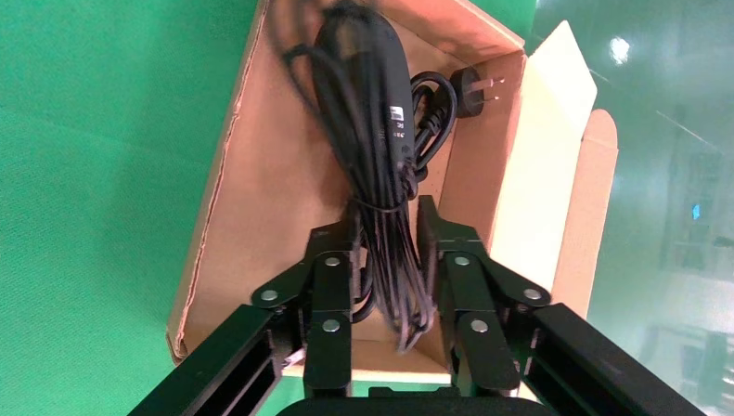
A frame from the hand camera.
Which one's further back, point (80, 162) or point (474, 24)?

point (474, 24)

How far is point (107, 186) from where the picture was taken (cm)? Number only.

20.3

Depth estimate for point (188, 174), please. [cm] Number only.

22.2

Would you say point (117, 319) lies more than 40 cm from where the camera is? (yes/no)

no

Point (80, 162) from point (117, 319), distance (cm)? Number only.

8.1

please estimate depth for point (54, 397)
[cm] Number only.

19.4

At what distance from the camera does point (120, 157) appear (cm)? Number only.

20.6

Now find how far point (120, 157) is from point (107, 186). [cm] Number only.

1.6

